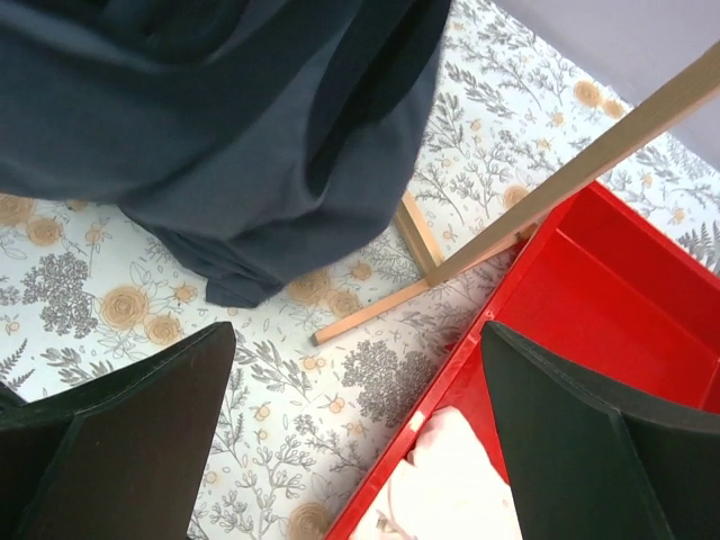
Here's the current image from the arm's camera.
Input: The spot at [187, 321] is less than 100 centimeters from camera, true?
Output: Yes.
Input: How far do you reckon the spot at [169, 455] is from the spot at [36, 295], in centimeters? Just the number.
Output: 39.1
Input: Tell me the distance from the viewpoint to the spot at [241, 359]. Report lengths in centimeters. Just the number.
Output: 41.4
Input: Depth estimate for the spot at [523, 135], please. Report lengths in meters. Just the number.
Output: 0.543
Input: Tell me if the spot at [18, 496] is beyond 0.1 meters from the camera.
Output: No.
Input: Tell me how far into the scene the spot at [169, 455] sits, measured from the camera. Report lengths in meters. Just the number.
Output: 0.099
